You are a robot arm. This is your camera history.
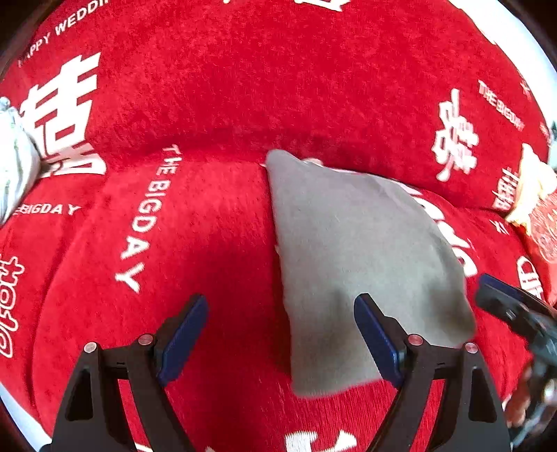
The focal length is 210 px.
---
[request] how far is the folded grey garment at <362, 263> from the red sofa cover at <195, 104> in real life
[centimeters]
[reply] It's about 30 cm.
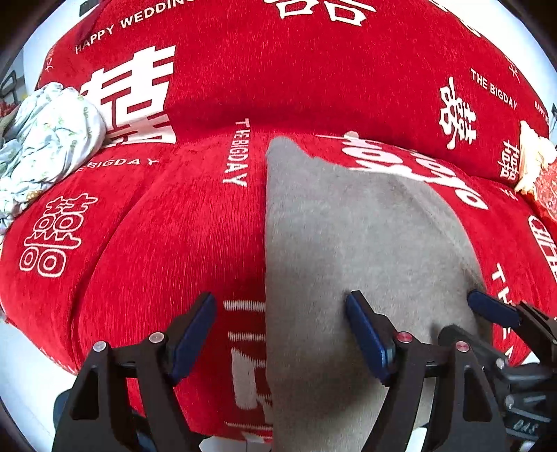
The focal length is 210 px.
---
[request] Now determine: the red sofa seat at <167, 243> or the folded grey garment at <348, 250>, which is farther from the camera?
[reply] The red sofa seat sits farther back.
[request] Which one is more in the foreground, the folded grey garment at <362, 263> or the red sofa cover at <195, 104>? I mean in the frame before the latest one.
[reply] the folded grey garment
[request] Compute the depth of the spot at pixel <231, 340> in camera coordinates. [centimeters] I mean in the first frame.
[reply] Approximately 16 cm.
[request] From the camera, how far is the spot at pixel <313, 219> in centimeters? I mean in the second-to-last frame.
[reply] Estimated at 21 cm.
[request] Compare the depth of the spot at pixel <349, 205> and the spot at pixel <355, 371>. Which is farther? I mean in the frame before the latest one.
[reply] The spot at pixel <349, 205> is farther.
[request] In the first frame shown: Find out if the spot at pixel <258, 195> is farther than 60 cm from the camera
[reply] no
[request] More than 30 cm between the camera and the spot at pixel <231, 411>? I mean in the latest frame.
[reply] no
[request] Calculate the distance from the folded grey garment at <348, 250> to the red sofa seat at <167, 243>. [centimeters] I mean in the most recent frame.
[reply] approx 17 cm
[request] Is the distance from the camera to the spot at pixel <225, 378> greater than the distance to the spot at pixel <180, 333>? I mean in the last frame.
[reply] yes
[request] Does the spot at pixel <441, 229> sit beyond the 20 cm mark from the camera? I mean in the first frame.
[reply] yes
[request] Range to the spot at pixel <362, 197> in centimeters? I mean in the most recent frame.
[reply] It's 18 cm away.
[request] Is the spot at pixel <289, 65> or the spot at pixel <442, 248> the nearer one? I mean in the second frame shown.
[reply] The spot at pixel <442, 248> is nearer.
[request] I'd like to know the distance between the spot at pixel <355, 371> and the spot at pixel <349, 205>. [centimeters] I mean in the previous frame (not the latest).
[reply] Just about 17 cm.
